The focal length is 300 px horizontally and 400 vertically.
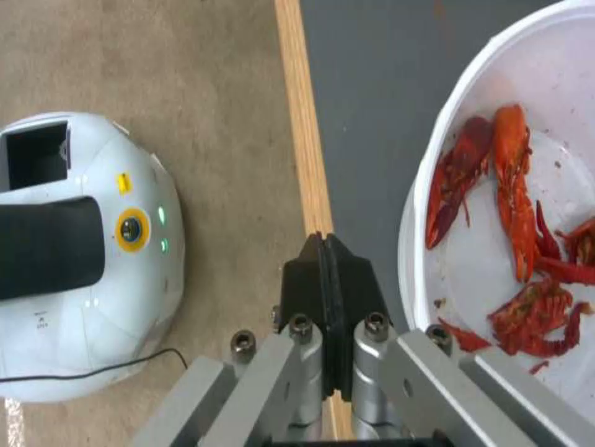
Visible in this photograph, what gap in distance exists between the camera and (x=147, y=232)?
76.5 cm

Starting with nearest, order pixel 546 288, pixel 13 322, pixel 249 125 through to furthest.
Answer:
pixel 546 288, pixel 13 322, pixel 249 125

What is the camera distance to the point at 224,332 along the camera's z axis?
3.270ft

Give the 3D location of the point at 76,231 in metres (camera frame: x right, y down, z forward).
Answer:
(-0.543, 0.012, 0.729)

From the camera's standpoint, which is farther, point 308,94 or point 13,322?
point 13,322

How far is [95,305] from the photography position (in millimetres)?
742

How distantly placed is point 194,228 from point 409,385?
1009 mm

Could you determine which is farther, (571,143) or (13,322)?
(13,322)

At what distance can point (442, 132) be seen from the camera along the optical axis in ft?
0.553

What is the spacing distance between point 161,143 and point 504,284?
103.6 cm

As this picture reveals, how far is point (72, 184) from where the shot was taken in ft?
2.487

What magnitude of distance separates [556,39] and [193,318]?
1.010 meters

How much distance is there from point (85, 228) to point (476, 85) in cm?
84.0

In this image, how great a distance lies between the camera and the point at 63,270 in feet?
2.362

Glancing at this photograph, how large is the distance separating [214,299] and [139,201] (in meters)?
0.351

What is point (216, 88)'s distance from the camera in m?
1.034

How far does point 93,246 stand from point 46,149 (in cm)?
32.9

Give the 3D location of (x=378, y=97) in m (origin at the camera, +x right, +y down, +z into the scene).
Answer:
(0.071, -0.085, 0.266)

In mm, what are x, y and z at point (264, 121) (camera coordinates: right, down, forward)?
(-118, -262, 1027)

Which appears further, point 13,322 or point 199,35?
point 199,35

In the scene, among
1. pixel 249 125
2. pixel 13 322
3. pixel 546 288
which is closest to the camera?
pixel 546 288

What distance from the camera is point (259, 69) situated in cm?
103.5

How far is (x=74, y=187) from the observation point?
2.485ft
